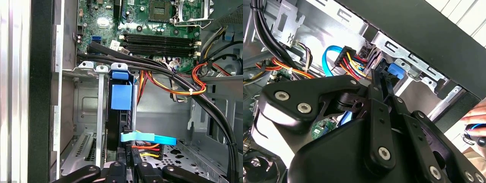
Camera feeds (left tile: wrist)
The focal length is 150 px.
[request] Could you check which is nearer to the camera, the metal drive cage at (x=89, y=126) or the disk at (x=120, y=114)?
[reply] The disk.
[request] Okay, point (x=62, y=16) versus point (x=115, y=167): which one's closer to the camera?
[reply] Point (x=115, y=167).
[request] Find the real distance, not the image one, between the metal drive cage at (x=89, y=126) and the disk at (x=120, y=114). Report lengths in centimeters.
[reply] 16.8 cm.
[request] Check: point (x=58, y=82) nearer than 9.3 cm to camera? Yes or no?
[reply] No.
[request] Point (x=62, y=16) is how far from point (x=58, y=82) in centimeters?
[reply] 6.2 cm.
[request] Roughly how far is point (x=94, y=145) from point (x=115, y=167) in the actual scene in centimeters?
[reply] 18.2 cm.
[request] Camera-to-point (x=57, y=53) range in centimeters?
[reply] 14.1 cm.
